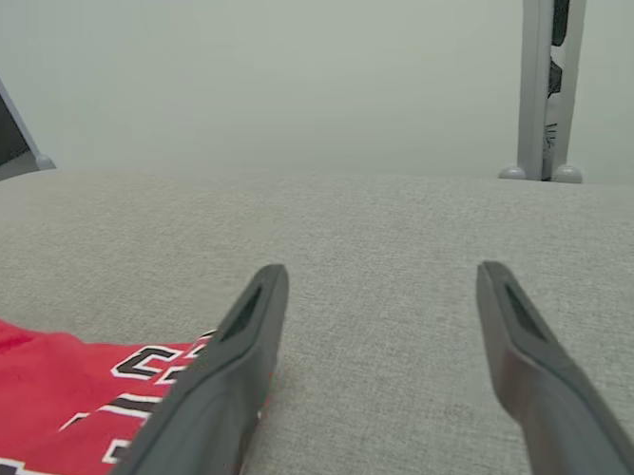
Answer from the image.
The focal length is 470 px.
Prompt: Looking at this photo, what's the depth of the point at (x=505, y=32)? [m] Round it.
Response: 0.55 metres.

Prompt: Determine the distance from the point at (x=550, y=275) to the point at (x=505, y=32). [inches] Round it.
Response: 16 inches.

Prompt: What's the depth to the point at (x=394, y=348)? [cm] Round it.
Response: 23 centimetres.

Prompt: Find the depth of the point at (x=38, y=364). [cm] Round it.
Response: 23 centimetres.

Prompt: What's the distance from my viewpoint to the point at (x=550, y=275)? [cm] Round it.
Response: 25 centimetres.

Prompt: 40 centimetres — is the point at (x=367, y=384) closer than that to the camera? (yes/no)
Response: Yes.

